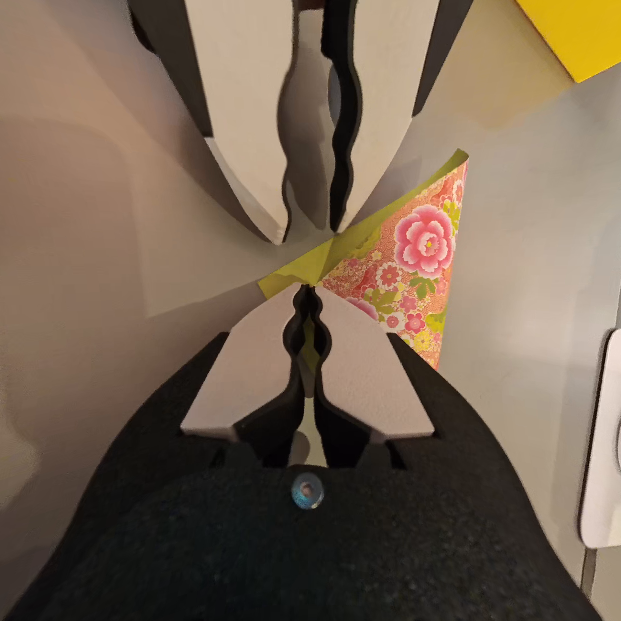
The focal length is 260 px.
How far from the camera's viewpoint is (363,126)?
9.4 cm

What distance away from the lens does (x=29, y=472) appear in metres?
0.10

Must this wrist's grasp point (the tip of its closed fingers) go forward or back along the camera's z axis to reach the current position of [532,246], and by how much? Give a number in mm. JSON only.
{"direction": "forward", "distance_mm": 84}

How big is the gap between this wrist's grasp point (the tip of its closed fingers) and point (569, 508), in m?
0.34

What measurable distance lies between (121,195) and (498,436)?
0.30 meters

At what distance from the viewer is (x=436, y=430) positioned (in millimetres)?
64

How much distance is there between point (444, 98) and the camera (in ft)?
0.61

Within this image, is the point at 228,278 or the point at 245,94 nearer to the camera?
the point at 245,94

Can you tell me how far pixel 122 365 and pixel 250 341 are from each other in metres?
0.07

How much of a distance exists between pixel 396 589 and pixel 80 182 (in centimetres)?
15.8

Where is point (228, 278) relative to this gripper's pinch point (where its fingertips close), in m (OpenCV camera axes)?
(-0.040, -0.005, -0.013)

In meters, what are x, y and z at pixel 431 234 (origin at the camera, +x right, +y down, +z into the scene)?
(0.058, -0.036, 0.126)

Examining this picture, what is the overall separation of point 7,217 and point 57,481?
10.5 cm

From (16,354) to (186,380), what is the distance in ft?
0.27

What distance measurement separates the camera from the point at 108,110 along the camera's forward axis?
0.11 metres

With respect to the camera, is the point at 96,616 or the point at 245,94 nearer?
the point at 96,616

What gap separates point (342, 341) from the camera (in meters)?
0.09

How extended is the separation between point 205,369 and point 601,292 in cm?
39.1

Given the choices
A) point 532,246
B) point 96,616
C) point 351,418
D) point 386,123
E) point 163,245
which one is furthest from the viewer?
point 532,246

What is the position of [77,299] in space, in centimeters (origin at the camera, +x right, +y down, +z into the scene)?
(-9.6, -0.4, 10.7)

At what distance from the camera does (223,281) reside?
129mm

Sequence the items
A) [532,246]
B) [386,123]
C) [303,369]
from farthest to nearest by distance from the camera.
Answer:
1. [532,246]
2. [303,369]
3. [386,123]

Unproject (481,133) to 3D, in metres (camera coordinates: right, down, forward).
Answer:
(0.132, -0.136, 0.201)

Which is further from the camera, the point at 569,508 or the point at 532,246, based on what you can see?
the point at 569,508

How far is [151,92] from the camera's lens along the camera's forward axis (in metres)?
0.12

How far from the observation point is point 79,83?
10.6 centimetres

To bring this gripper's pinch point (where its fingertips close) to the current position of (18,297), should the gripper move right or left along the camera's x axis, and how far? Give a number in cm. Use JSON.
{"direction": "left", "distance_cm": 11.1}
